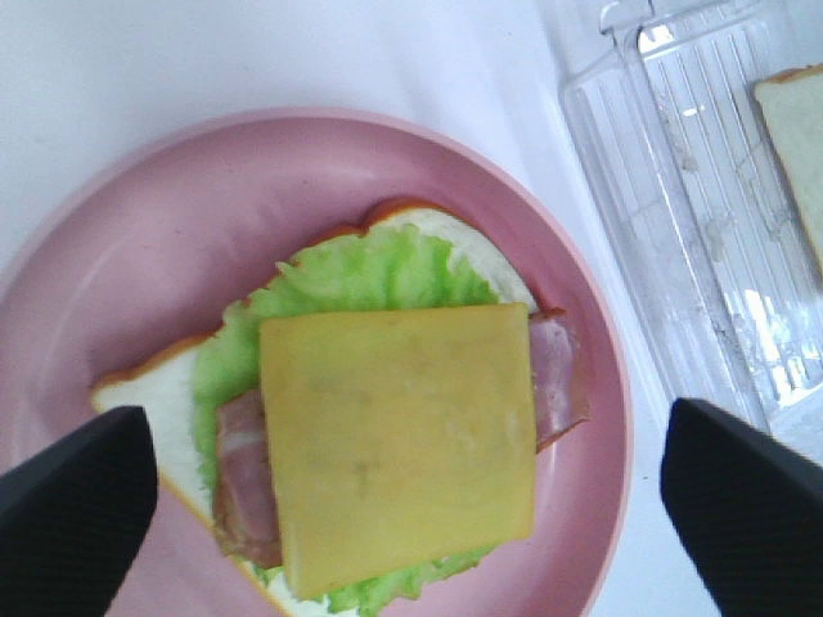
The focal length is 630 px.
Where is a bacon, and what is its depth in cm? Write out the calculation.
Pixel: (247, 532)
Edges: (232, 400), (250, 559)
Span in the image = √((250 - 232)² + (559 - 400)²) = 160 px
Real span ≈ 4.5 cm
Distance = focal length × real span / span in the image = 630 × 4.5 / 160 = 17.7 cm
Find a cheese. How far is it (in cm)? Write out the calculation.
Pixel: (401, 410)
Edges: (270, 458), (533, 440)
Span in the image = √((533 - 270)² + (458 - 440)²) = 264 px
Real span ≈ 8.3 cm
Distance = focal length × real span / span in the image = 630 × 8.3 / 264 = 19.8 cm
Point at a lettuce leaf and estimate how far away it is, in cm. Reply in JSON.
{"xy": [383, 269], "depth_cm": 20.0}
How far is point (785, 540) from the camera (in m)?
0.09
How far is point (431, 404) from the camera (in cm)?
19.2
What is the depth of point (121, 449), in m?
0.11
